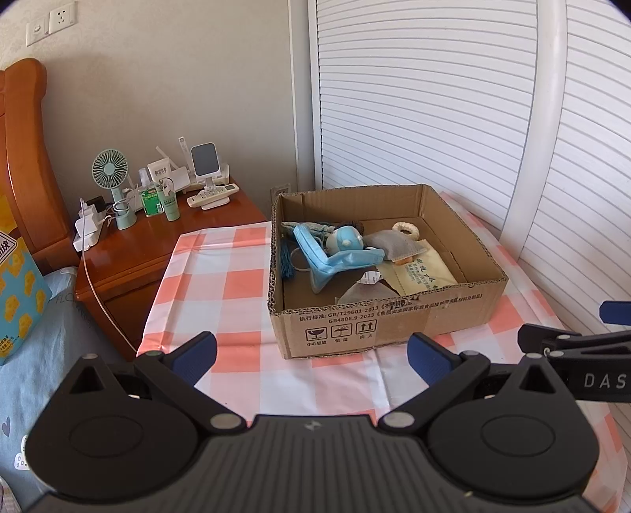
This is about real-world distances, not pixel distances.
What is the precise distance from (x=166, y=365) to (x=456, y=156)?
0.619 meters

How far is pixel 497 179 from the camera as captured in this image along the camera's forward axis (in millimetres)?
459

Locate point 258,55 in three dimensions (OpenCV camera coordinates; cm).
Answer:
(-17.4, -68.0, 76.3)

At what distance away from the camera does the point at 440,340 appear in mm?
309

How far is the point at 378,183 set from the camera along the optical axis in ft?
2.616

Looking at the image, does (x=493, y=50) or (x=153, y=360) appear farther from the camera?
(x=493, y=50)

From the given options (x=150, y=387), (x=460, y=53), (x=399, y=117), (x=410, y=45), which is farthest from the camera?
(x=399, y=117)

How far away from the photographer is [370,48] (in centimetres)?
59.1

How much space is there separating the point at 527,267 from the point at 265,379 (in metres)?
0.470

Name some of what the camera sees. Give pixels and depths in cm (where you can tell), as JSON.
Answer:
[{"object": "red-and-white checked tablecloth", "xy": [221, 284], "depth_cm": 40.5}, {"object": "cream packet", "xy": [426, 272], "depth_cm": 36.8}, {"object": "small blue round toy", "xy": [343, 240], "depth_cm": 37.6}, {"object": "small fan", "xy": [107, 169], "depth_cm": 58.2}, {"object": "open cardboard box", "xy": [391, 323], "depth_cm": 28.2}, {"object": "pale ring", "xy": [406, 228]}]

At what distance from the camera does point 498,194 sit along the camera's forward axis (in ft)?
1.539

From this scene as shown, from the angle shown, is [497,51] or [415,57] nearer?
[497,51]

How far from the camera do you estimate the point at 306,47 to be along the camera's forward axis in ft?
2.598

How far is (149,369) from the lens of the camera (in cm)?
7.8

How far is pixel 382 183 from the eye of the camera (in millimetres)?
780

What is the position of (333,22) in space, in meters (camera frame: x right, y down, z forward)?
(0.064, -0.718, 0.649)

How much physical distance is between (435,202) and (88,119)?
941mm

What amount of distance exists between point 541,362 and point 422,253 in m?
0.336
